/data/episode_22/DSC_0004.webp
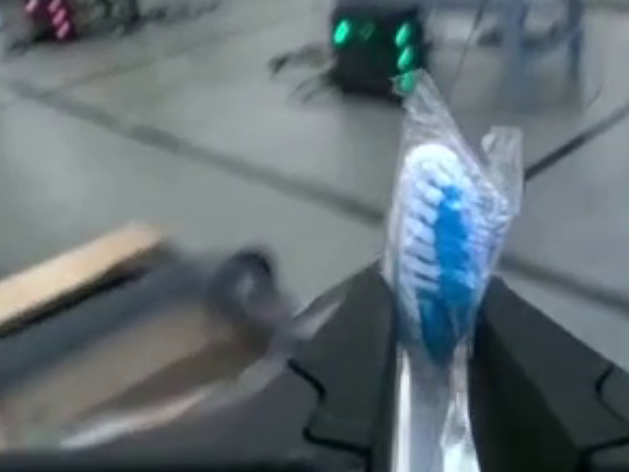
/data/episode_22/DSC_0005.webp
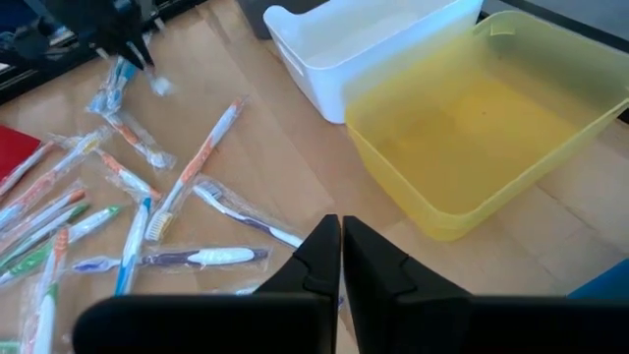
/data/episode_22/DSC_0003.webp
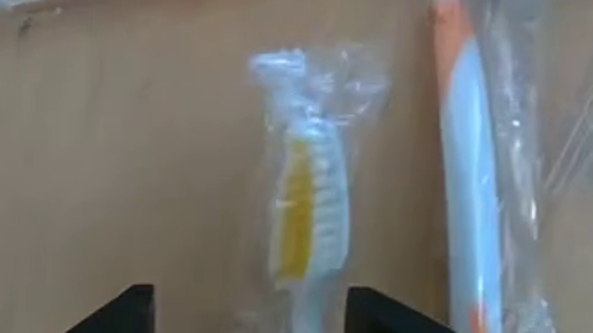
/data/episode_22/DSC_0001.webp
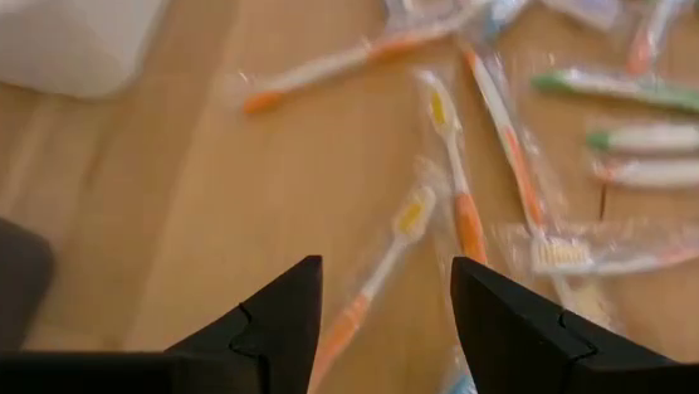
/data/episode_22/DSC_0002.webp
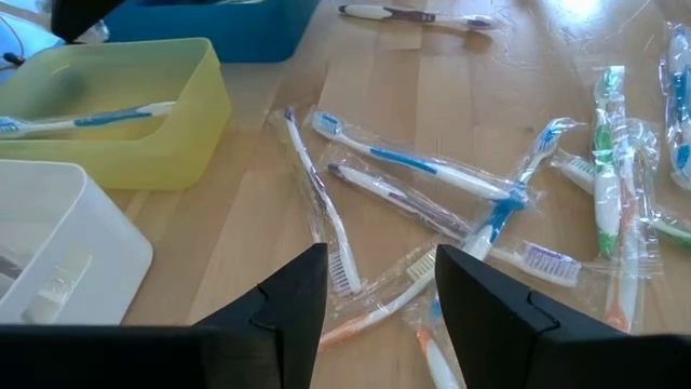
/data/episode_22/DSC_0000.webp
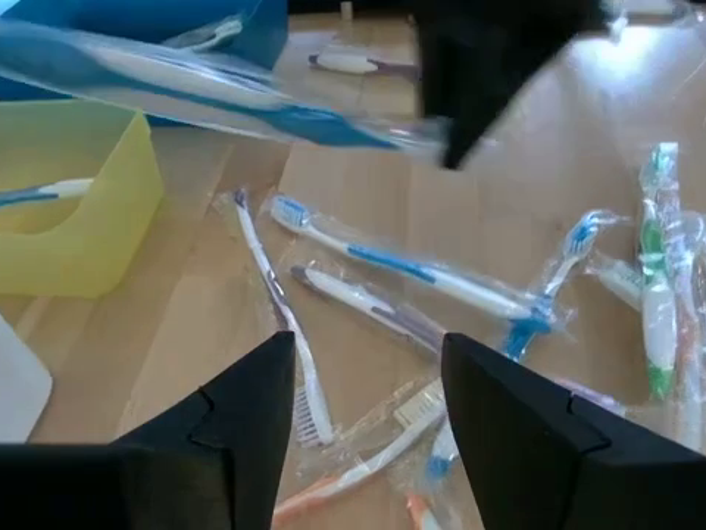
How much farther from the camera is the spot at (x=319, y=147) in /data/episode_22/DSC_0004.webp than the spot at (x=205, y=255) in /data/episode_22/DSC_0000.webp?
287 centimetres
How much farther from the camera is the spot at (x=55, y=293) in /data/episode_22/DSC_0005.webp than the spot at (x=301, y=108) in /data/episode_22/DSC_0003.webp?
16 centimetres
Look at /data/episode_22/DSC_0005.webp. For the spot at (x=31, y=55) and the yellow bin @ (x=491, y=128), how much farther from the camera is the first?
5 centimetres
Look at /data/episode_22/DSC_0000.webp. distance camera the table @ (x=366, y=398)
23 centimetres
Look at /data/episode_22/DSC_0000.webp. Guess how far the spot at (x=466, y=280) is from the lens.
26 centimetres
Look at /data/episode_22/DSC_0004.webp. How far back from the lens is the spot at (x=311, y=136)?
330 centimetres
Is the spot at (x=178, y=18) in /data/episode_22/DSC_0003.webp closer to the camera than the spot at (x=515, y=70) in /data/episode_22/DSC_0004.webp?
yep
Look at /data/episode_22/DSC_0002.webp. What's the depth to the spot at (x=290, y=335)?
6 centimetres
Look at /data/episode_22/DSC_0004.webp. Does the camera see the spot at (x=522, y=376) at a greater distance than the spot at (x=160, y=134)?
nope
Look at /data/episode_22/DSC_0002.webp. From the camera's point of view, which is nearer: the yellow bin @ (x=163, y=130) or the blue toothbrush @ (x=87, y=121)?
the yellow bin
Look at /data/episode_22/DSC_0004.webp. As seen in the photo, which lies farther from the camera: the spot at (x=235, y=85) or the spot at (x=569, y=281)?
the spot at (x=235, y=85)
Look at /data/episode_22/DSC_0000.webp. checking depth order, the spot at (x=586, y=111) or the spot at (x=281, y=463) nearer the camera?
the spot at (x=281, y=463)
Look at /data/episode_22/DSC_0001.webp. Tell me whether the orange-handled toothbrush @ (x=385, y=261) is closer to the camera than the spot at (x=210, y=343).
nope
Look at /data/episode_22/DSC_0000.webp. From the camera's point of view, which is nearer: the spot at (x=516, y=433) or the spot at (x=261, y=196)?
the spot at (x=516, y=433)
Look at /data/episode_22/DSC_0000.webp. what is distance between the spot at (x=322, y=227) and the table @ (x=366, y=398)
12 centimetres
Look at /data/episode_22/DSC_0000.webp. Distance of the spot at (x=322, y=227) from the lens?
31 centimetres
